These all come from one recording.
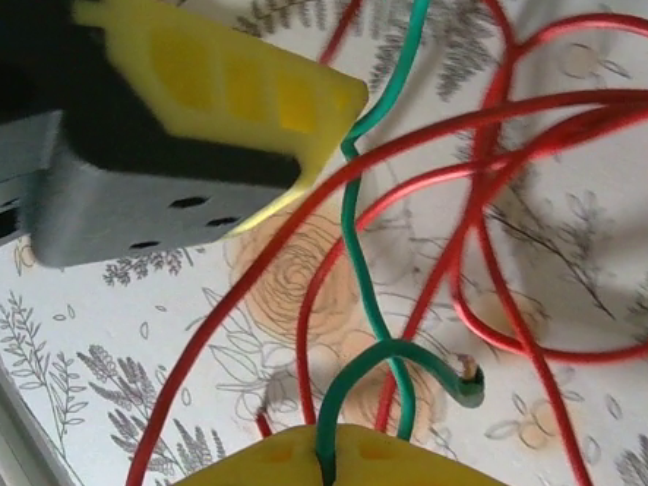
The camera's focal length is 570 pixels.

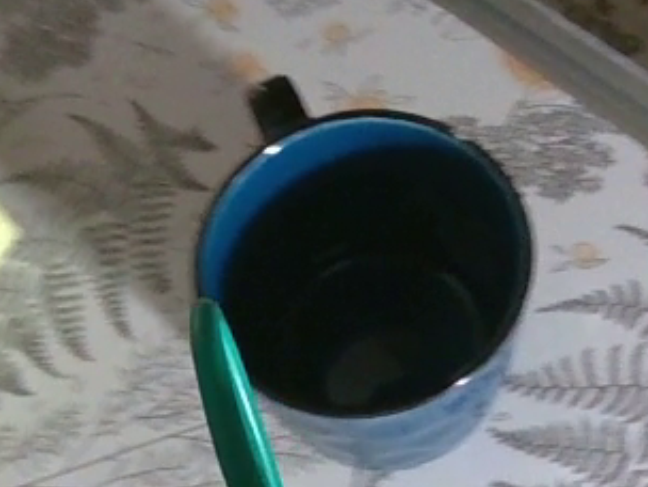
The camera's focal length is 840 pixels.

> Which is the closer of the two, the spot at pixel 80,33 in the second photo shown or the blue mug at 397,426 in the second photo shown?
Should be the blue mug at 397,426 in the second photo shown.
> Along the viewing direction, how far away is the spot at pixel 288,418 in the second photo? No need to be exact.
The camera is 21 cm from the spot at pixel 288,418 in the second photo.
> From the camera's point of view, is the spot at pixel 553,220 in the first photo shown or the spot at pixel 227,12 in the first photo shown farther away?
The spot at pixel 227,12 in the first photo shown is the more distant one.
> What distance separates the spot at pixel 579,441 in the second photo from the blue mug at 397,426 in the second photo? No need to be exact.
roughly 9 cm
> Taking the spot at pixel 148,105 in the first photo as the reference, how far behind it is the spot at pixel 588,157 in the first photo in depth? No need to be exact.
Close to 6 cm.
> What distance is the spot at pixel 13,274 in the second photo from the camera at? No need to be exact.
The spot at pixel 13,274 in the second photo sits about 33 cm away.
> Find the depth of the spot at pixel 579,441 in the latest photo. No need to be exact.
I'd estimate 27 cm.
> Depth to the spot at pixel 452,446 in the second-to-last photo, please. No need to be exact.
I'd say 15 cm.
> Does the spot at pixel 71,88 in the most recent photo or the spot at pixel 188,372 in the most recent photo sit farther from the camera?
That would be the spot at pixel 71,88 in the most recent photo.
